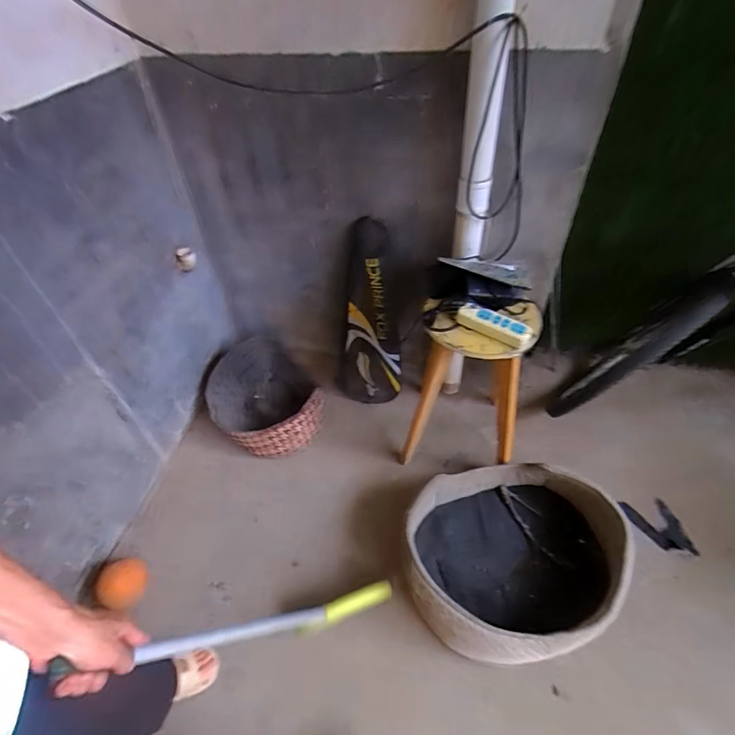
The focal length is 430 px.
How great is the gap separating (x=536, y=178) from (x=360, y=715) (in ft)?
4.287

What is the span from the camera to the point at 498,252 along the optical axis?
1.173 m

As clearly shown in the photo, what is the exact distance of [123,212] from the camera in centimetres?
115.9

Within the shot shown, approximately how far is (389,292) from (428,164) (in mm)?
385

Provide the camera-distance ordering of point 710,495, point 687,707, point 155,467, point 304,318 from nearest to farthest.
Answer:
point 687,707 < point 710,495 < point 155,467 < point 304,318

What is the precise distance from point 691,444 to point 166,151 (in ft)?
5.788

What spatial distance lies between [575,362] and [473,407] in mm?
439

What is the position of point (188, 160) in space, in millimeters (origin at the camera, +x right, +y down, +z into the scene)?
(-563, -649, 1363)

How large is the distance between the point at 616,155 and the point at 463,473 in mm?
1034

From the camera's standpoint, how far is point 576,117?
89.5 centimetres

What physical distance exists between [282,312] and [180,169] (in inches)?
21.83

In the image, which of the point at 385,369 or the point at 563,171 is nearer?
the point at 563,171

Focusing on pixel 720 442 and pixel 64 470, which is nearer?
pixel 64 470

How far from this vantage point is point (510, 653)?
957 millimetres

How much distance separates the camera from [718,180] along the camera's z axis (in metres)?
1.058

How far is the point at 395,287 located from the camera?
1.295 meters

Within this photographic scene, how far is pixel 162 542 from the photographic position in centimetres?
126.9

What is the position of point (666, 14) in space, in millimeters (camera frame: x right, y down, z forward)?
(645, -761, 938)

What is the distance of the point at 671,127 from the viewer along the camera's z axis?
1.167 metres

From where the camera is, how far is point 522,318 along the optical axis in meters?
1.058

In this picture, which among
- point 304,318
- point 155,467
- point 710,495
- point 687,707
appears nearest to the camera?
point 687,707

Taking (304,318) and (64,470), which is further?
(304,318)

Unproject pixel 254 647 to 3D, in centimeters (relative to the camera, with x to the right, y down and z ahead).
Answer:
(-28.7, 71.1, 110.4)
